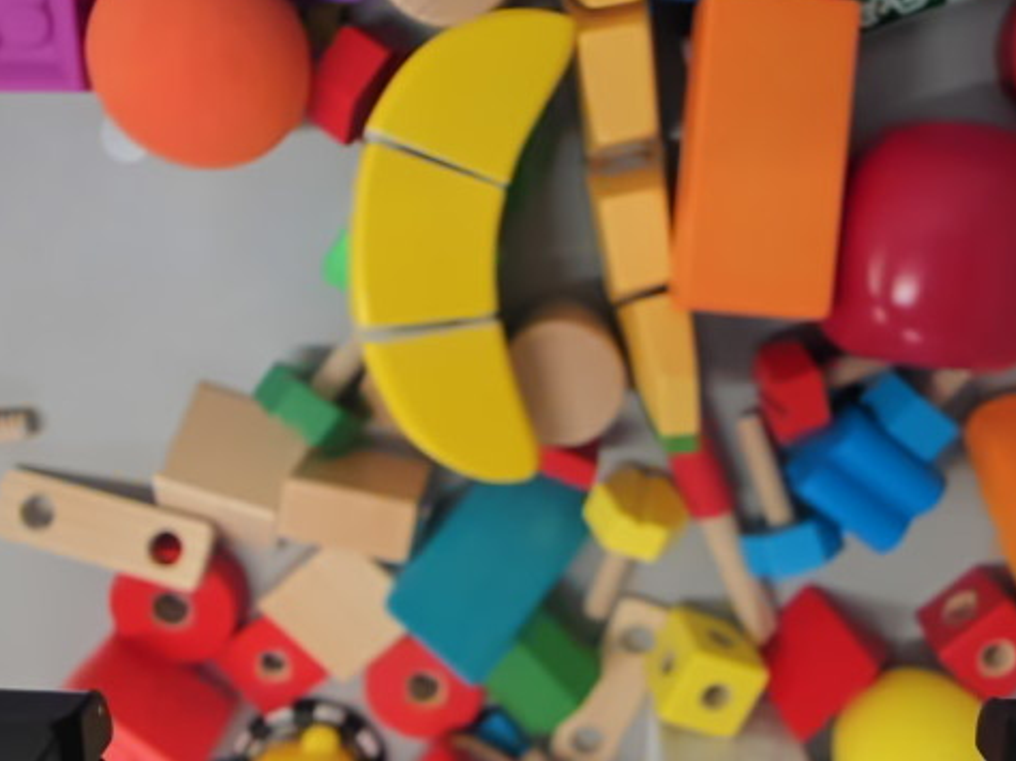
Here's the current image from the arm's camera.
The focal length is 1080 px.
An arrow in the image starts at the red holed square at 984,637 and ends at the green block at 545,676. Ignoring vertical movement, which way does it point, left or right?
left
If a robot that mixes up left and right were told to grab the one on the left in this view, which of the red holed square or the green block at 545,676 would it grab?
the red holed square
